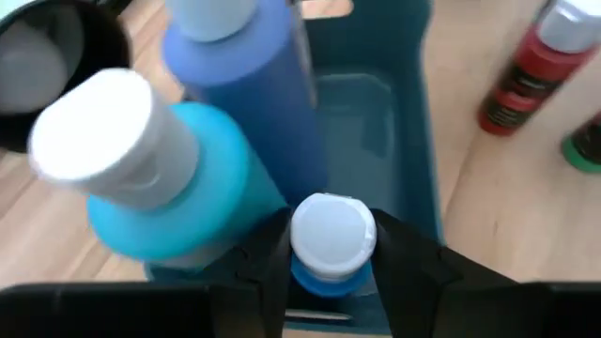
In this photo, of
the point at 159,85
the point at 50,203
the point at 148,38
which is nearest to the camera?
the point at 50,203

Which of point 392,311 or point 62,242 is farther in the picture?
point 62,242

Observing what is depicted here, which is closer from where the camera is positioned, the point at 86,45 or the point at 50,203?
the point at 86,45

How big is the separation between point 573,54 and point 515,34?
13.1 cm

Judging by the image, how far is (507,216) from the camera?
202 mm

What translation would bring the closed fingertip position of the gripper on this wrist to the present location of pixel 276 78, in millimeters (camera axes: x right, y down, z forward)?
(-20, -54, 4)

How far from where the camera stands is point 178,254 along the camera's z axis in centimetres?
8.5

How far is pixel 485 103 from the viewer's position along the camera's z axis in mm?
218

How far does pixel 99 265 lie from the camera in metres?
0.226

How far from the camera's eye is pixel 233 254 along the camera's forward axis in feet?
0.234

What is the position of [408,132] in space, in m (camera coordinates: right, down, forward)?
(0.072, -0.026, 0.206)

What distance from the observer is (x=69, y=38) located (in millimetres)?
208

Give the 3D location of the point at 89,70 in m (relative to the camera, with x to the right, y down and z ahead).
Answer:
(-0.159, -0.075, 0.224)

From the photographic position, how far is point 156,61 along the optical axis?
30.8 cm

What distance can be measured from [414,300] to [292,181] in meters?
0.114

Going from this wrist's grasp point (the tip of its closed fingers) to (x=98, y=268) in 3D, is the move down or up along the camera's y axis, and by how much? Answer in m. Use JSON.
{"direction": "down", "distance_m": 0.054}

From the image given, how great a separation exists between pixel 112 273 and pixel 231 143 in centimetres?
19.6

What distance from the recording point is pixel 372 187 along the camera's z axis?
0.220m

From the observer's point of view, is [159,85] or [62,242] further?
[159,85]

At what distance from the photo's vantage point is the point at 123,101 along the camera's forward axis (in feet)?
0.226

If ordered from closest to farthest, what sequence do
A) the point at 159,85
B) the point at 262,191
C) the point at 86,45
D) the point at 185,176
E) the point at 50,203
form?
1. the point at 185,176
2. the point at 262,191
3. the point at 86,45
4. the point at 50,203
5. the point at 159,85

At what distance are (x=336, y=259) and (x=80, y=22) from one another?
23.7 cm

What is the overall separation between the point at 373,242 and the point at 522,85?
15.9 centimetres

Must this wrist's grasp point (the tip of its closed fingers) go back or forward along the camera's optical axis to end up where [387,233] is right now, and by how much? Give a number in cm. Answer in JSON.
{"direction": "back", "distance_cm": 2.5}

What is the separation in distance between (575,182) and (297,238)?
8.57 inches

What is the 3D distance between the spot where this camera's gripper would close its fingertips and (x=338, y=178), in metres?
0.118

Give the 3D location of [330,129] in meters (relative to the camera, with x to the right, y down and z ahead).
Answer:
(0.022, -0.034, 0.243)
